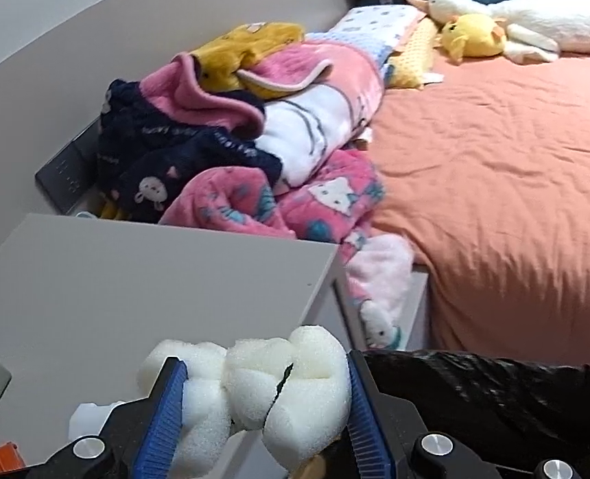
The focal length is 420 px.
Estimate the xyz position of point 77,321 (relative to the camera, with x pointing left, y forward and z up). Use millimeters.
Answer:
(193, 336, -72)

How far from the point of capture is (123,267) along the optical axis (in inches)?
14.58

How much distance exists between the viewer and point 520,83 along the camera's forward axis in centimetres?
94.6

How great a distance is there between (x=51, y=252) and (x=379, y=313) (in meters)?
0.395

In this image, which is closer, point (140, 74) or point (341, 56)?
point (140, 74)

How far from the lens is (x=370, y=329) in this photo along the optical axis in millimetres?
478

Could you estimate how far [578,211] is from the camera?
24.46 inches

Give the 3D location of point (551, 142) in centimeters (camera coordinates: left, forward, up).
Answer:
(-54.7, 75.9, 21.1)

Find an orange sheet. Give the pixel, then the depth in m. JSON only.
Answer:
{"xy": [573, 212], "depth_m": 0.624}

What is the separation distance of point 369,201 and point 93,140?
0.464 meters

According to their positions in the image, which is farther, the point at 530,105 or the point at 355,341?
the point at 530,105

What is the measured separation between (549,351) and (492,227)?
24.6 centimetres

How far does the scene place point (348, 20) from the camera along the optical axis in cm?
131.7

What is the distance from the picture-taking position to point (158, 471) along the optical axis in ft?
0.253

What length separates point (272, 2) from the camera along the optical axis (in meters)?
1.054

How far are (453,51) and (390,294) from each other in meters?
0.870

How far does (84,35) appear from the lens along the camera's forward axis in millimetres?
582

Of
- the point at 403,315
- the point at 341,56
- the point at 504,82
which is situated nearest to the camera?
the point at 403,315

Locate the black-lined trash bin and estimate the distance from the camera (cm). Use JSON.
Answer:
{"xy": [504, 390], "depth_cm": 29.5}
